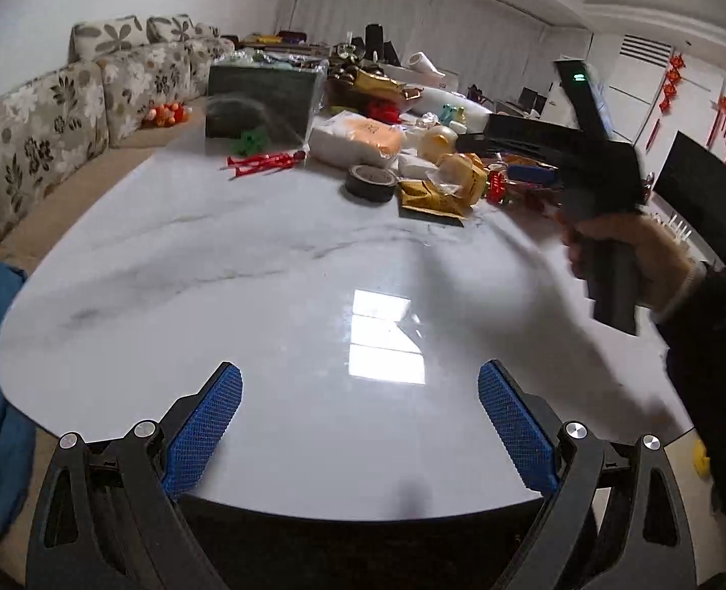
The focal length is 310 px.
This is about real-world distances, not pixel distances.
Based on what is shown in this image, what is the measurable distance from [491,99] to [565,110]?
5.012ft

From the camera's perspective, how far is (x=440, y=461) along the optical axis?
0.131 meters

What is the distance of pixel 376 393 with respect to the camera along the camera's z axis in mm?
151

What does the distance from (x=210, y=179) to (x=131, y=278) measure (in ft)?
0.454

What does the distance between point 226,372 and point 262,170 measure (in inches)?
9.55

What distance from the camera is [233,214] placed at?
0.732ft

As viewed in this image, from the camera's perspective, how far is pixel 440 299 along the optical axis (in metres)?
0.211

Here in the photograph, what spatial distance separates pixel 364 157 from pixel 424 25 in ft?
15.941

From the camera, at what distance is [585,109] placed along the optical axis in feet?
0.509

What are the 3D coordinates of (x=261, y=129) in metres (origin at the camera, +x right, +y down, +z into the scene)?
(-0.111, -0.181, 0.296)

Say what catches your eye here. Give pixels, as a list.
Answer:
- curtained windows (441, 30)

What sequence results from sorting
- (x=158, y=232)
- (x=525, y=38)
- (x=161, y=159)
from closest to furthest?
1. (x=158, y=232)
2. (x=161, y=159)
3. (x=525, y=38)

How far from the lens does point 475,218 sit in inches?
12.50

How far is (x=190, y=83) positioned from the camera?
1.472m

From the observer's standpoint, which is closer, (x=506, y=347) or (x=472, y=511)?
(x=472, y=511)

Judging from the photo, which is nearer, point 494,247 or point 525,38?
point 494,247

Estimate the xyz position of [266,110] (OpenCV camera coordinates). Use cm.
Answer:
(-11.1, -20.9, 29.8)

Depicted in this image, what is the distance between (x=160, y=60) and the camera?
1090 mm
